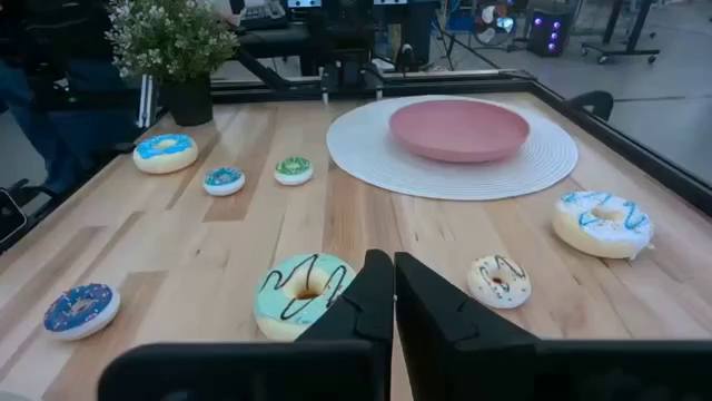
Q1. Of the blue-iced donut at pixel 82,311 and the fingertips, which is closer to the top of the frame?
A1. the fingertips

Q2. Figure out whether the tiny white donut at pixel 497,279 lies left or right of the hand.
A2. right

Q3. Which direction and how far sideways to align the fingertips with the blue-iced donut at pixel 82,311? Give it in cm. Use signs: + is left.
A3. 21.8

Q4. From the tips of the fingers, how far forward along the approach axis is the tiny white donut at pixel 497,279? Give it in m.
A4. 0.155

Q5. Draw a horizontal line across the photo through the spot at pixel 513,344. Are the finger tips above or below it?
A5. above

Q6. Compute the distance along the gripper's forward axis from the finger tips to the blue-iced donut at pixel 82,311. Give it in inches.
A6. 5.0

